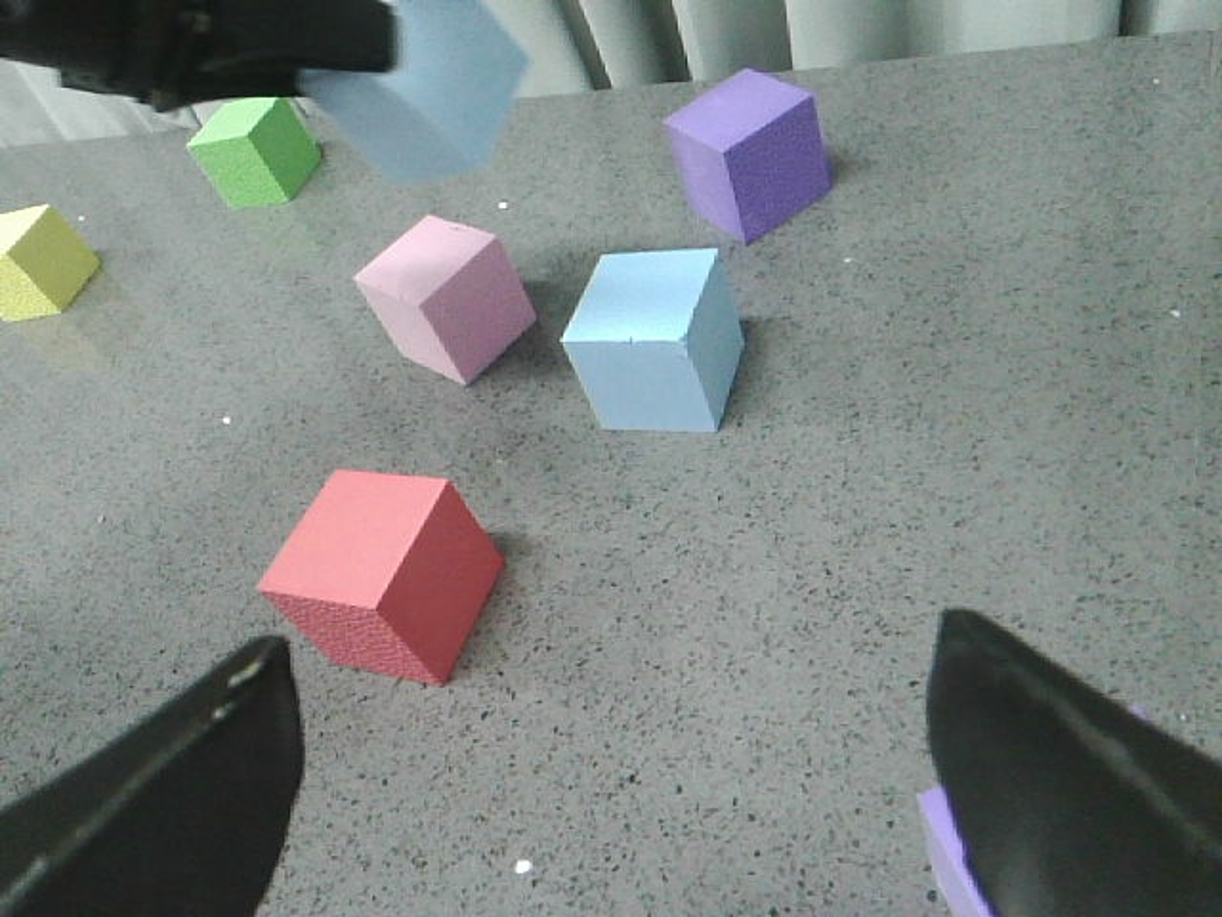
Query: From this photo, how wide is the purple cube seen at (745, 142)?
(A) 84mm (B) 139mm
Result: A
Query: How far back from the lens is the purple cube seen at (745, 142)?
(A) 1706mm (B) 483mm (C) 3204mm (D) 908mm
Result: B
